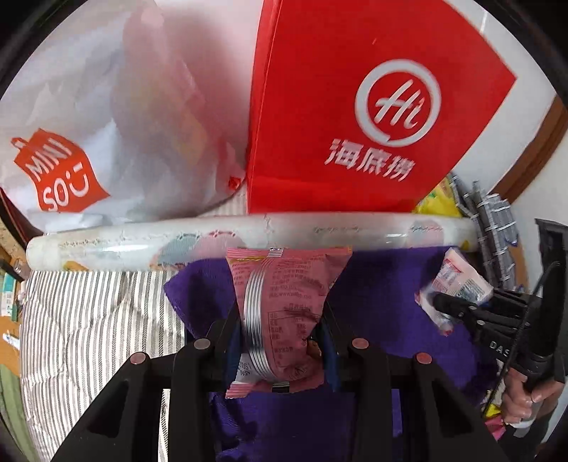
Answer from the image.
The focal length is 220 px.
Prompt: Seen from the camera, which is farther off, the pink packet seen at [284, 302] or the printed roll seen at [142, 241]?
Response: Of the pair the pink packet seen at [284, 302] and the printed roll seen at [142, 241], the one farther out is the printed roll.

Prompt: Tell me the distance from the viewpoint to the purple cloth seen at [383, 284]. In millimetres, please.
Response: The purple cloth seen at [383, 284] lies at roughly 207 mm from the camera.

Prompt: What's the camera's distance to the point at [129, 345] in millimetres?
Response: The point at [129, 345] lies at roughly 140 mm from the camera.

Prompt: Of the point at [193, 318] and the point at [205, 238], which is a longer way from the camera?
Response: Checking the point at [193, 318] against the point at [205, 238], the farther from the camera turns out to be the point at [205, 238].

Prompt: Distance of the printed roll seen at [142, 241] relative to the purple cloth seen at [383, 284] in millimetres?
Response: The distance from the purple cloth seen at [383, 284] to the printed roll seen at [142, 241] is 229 mm.

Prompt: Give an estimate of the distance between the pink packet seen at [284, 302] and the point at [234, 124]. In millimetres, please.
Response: The segment joining the pink packet seen at [284, 302] and the point at [234, 124] has a length of 234 mm.

